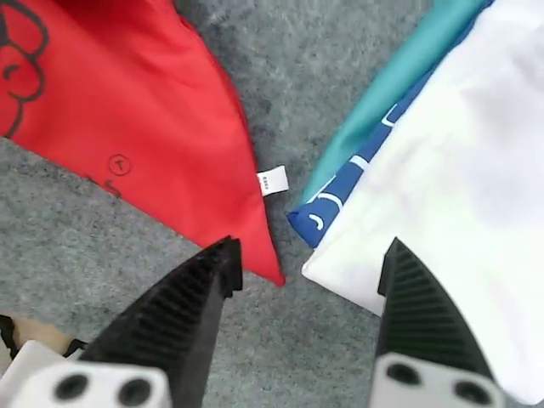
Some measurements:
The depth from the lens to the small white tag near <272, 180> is 22.2 centimeters.
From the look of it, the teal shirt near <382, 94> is 20.4 centimeters from the camera.
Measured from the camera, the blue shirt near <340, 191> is 20.3 centimeters away.
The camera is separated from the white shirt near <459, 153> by 18.8 centimeters.
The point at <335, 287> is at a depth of 21.0 centimeters.
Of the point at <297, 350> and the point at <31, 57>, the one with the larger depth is the point at <297, 350>.
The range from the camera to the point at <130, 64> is 19.3 centimeters.
